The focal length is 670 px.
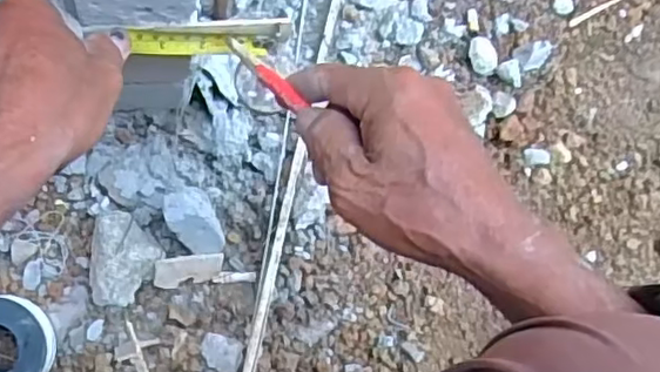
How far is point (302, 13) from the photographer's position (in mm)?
610

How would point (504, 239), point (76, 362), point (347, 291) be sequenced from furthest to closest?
1. point (347, 291)
2. point (76, 362)
3. point (504, 239)

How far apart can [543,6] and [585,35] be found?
0.043 metres

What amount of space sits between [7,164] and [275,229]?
1.075ft

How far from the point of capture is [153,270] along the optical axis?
553mm

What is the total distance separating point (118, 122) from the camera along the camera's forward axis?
0.584 metres

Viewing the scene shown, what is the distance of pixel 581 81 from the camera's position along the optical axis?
64.8 cm

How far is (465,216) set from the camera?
0.338m

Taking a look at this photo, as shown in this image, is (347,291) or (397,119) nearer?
(397,119)

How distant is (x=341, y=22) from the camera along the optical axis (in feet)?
2.035

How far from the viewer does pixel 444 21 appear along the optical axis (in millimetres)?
648

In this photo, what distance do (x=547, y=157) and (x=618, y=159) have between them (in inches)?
2.25

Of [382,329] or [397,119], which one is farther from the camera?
[382,329]

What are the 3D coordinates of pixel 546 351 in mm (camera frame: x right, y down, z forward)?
(67, 54, 230)

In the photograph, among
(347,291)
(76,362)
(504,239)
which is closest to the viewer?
(504,239)

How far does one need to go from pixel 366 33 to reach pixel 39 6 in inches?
13.43

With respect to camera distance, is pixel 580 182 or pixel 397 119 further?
pixel 580 182

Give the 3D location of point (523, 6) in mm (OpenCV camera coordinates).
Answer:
(159, -151, 654)

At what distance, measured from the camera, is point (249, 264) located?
59.0 cm

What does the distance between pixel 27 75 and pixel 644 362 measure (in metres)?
0.272

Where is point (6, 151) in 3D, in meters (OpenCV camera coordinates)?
(-0.141, -0.016, 0.278)

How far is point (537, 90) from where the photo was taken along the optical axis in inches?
25.14

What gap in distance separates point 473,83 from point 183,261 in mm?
295
